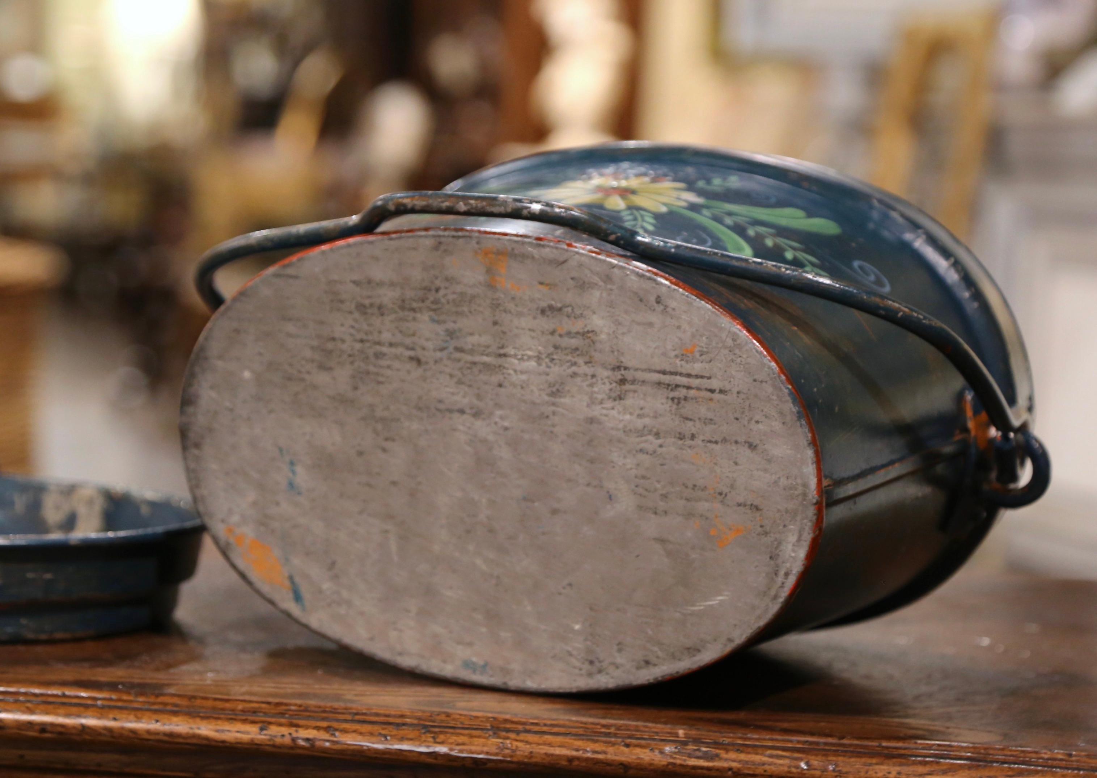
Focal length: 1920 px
What is the longest dimension of the metal bail handle seen at (681, 258)?
[1] 29.8 cm [2] 20.2 cm
1
Give the true size of the tole bucket seen at (609, 414) along its longest axis.
[1] 30.2 cm [2] 14.7 cm
1
Tell me the distance from the viewpoint to the tole bucket seen at (609, 414).
[1] 34.1 cm [2] 65.8 cm
2
